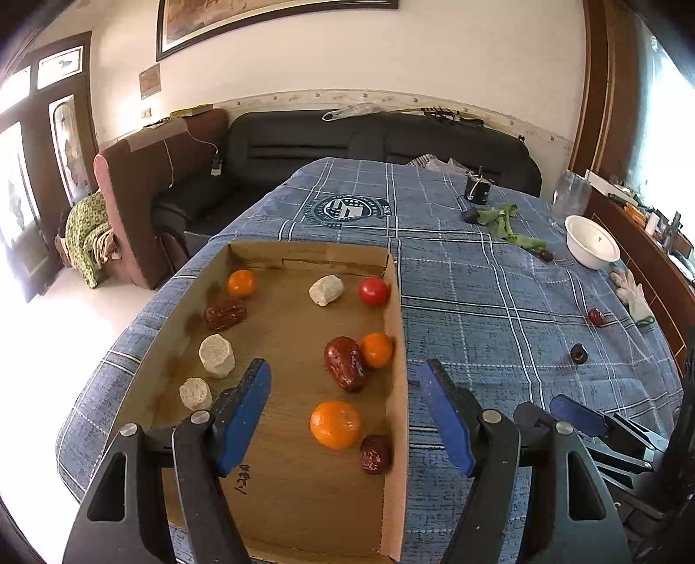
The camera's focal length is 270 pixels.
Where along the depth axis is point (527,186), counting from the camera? 43.1 in
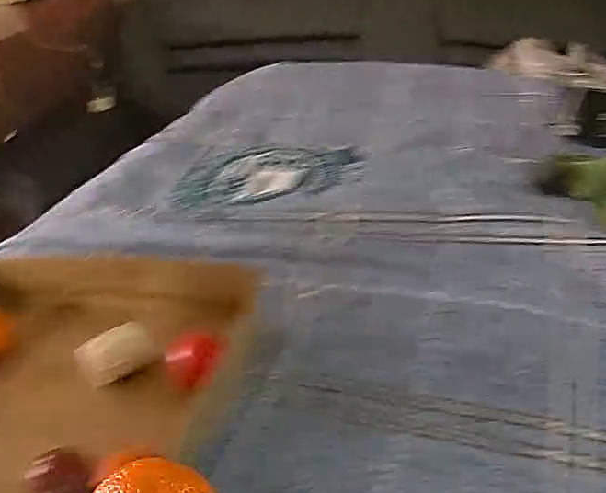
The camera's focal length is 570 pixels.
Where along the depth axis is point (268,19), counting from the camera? 56.0 in
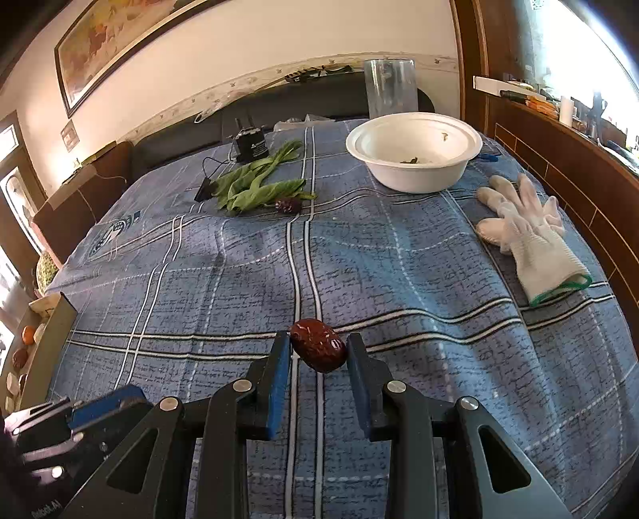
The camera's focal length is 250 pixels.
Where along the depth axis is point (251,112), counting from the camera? 39.7 in
